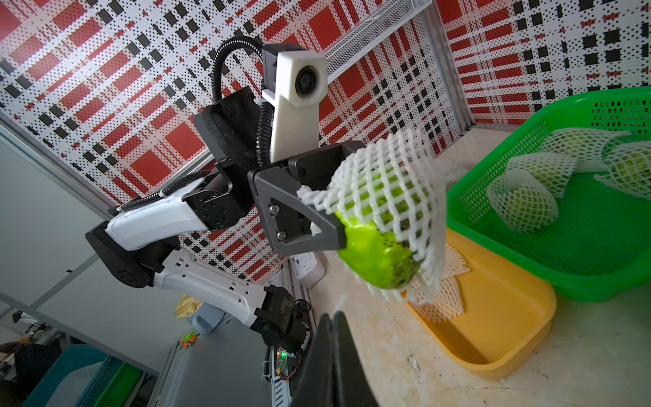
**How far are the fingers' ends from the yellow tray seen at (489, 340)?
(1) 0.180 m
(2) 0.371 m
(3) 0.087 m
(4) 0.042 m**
2

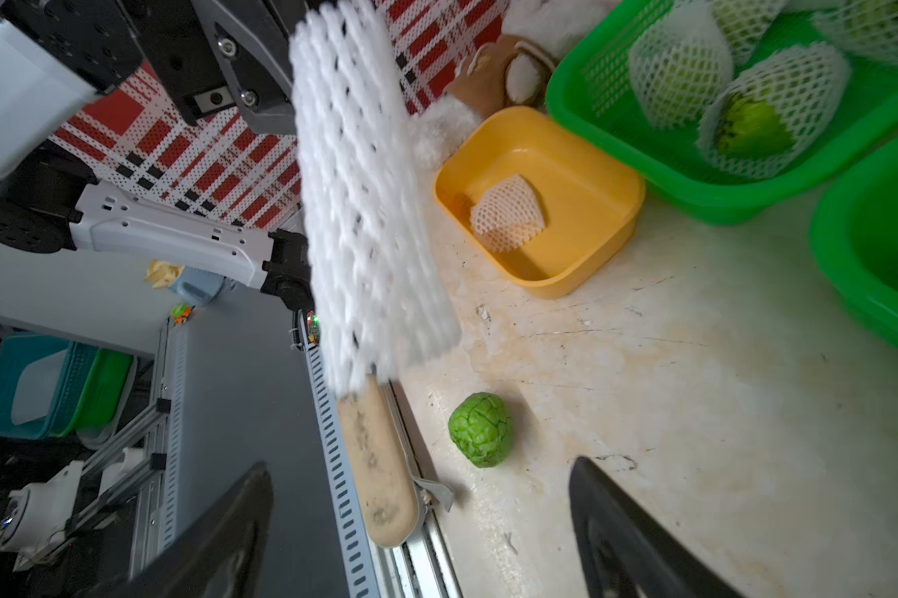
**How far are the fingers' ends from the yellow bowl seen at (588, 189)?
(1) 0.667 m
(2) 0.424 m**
2

